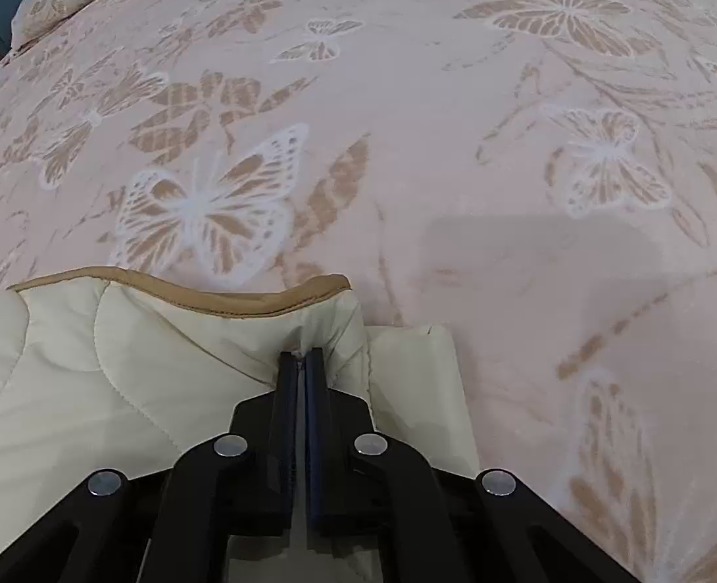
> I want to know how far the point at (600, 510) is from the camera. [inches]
3.4
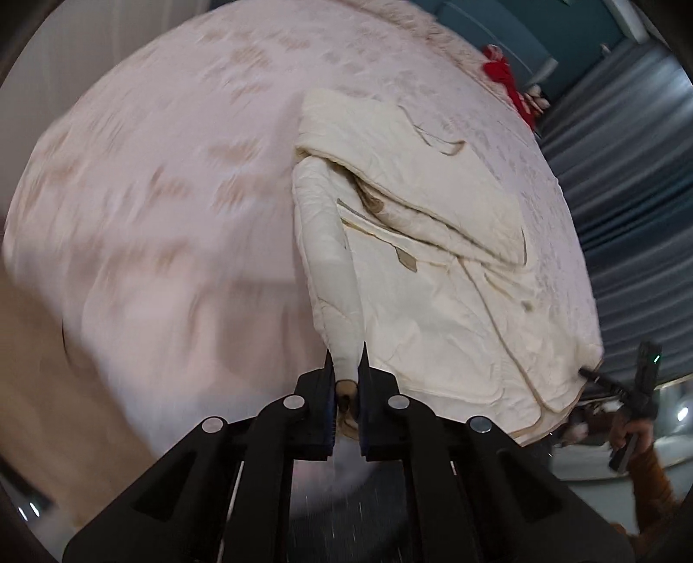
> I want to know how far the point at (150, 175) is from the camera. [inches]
8.7
